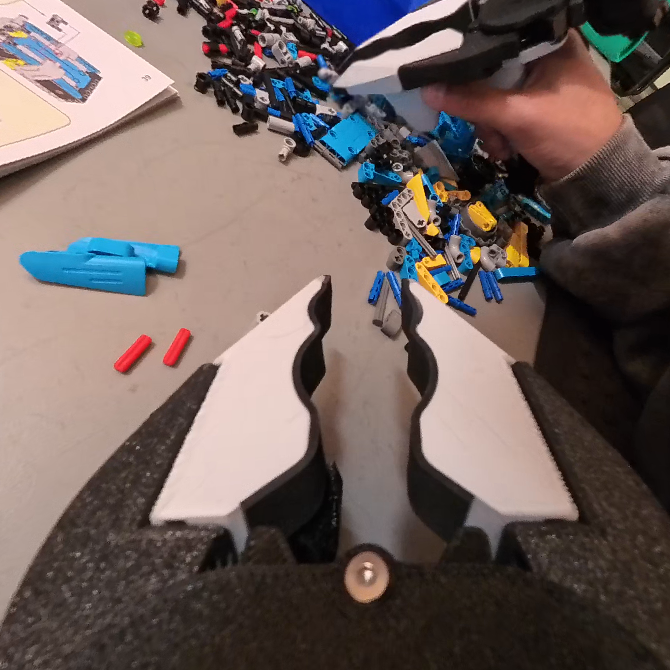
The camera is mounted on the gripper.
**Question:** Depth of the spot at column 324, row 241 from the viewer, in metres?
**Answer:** About 0.229 metres

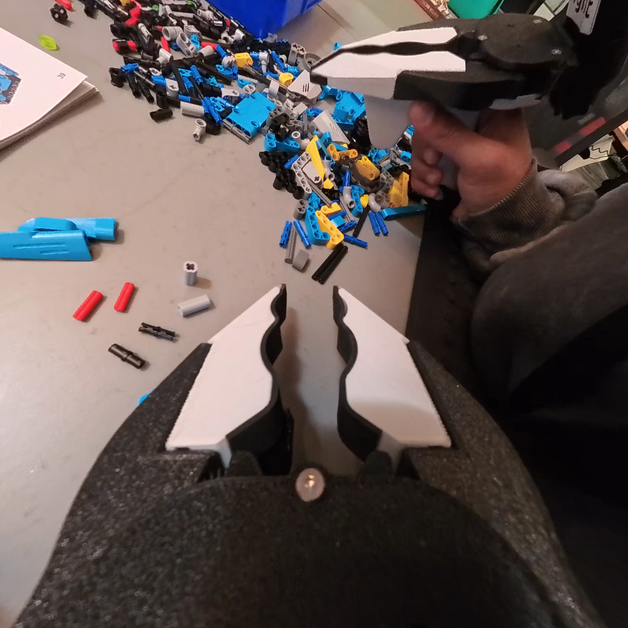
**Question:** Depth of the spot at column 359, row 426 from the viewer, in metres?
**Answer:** About 0.070 metres

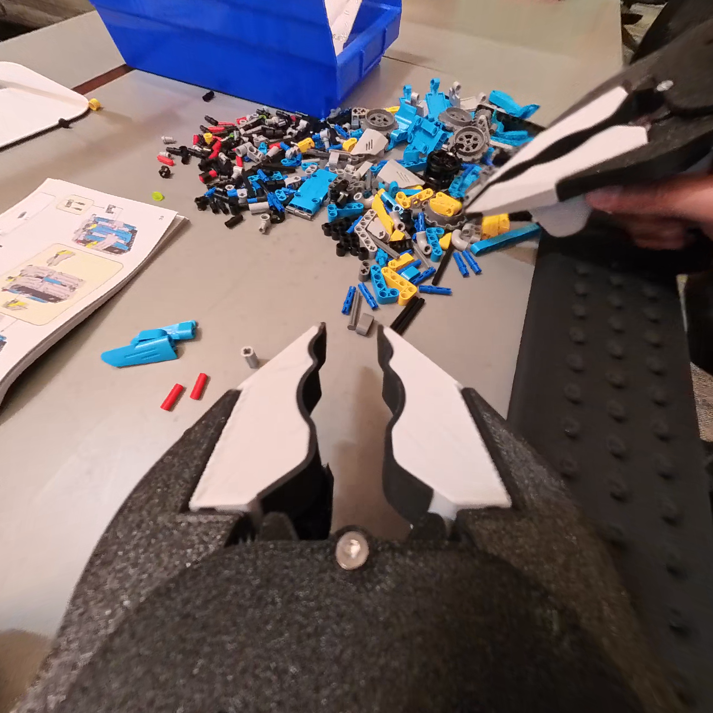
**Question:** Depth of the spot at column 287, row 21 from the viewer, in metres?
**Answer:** About 0.267 metres

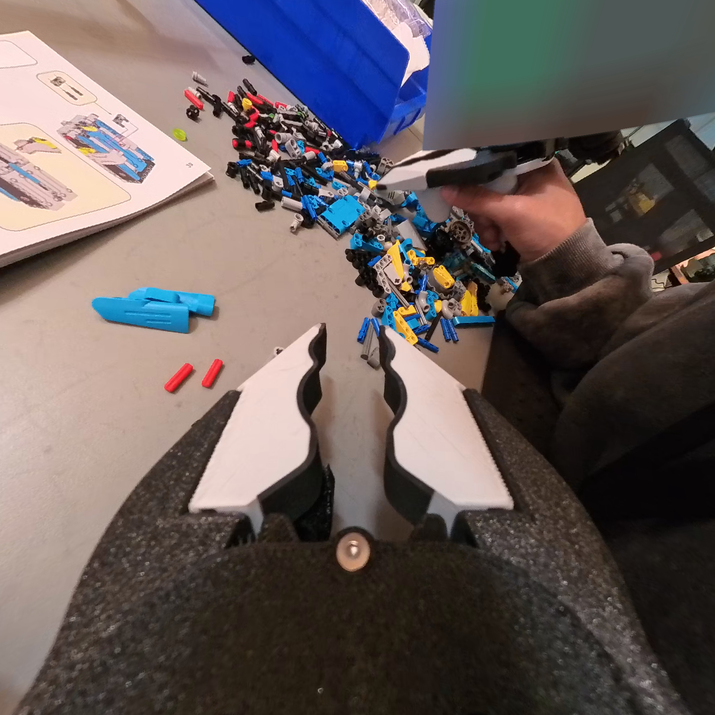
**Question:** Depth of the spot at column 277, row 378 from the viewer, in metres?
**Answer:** About 0.099 metres

